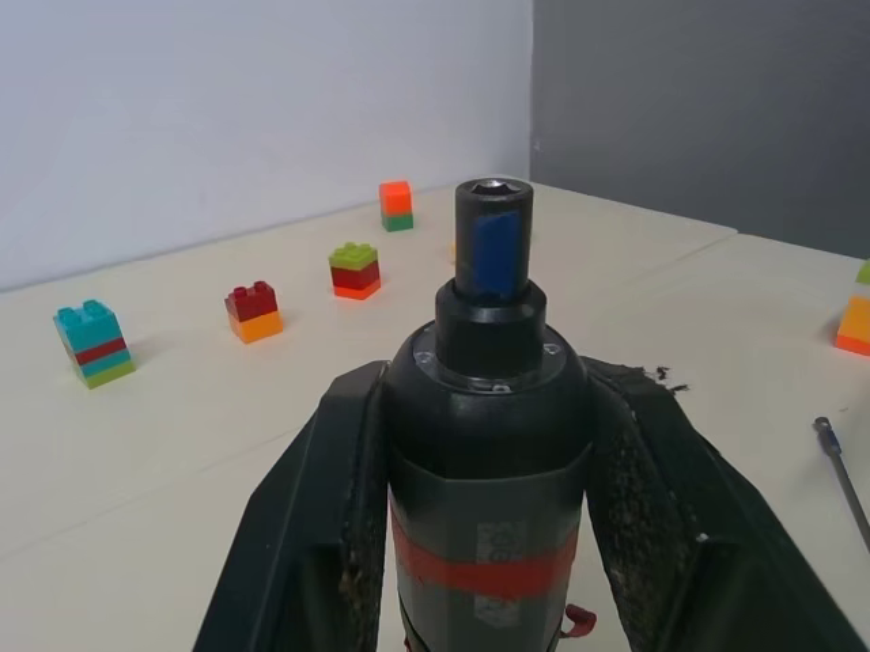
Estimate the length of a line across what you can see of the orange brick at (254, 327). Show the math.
Actual size ≈ 3.6 cm
Edge pixels: (233, 329), (282, 326)
Size in pixels = √((282 − 233)² + (329 − 326)²) = 49 px
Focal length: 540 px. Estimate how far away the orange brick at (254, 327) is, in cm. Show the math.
Depth = focal length × actual size ÷ size in pixels = 540 × 3.6 ÷ 49 = 39.7 cm
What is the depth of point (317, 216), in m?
0.69
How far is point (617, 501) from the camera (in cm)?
7.4
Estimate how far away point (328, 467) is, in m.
0.07
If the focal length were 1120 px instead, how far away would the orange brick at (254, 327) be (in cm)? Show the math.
Depth = focal length × actual size ÷ size in pixels = 1120 × 3.6 ÷ 49 = 82.3 cm
